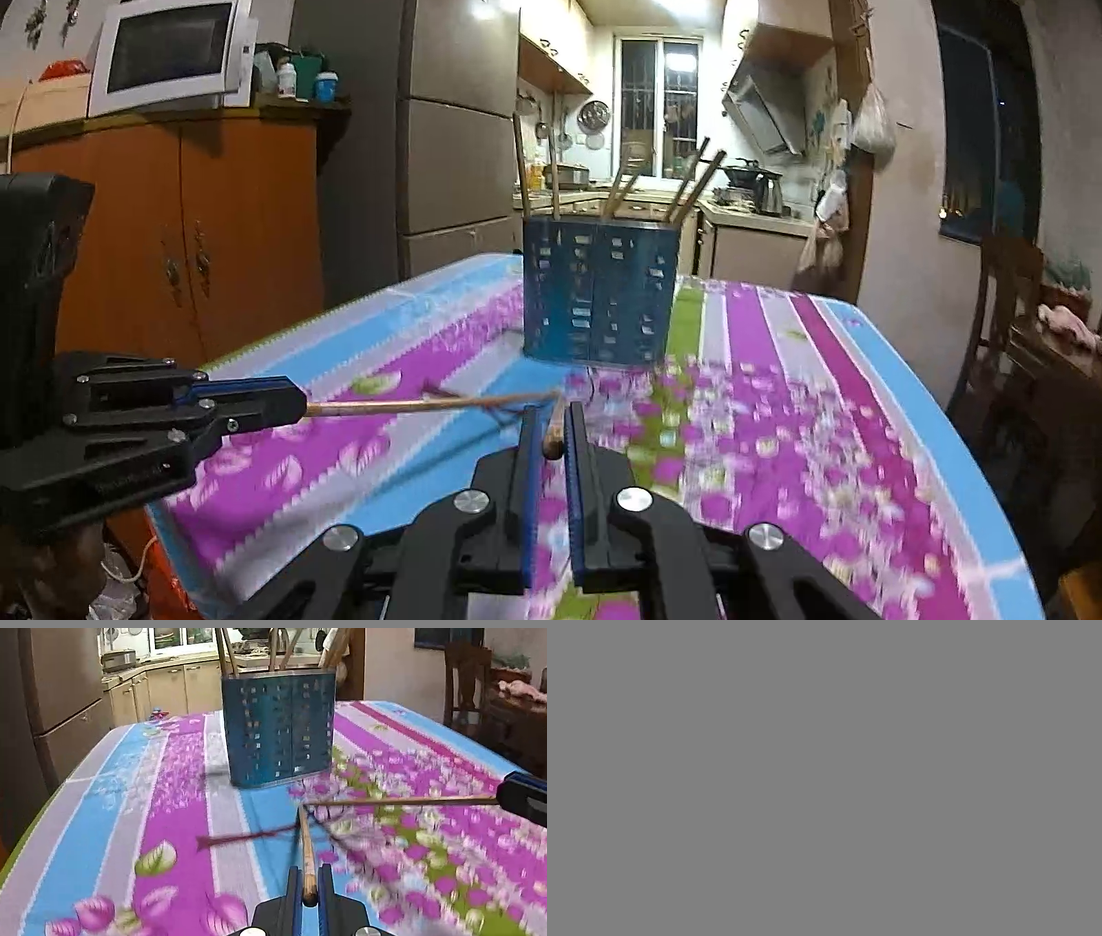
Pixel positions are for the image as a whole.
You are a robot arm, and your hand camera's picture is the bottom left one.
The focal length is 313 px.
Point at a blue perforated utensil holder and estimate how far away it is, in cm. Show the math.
Pixel: (279, 731)
Edge pixels: (225, 731), (332, 726)
Size in pixels = sqrt((332 - 225)^2 + (731 - 726)^2) = 107 px
Physical size ≈ 14.0 cm
Distance = focal length * physical size / size in pixels = 313 * 14.0 / 107 = 41.0 cm
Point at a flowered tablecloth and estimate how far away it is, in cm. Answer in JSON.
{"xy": [117, 833], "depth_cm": 30.4}
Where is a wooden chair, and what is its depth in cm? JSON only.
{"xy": [466, 686], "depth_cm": 186.7}
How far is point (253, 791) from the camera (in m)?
0.388
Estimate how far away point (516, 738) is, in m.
1.061
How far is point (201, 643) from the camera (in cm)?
319.8
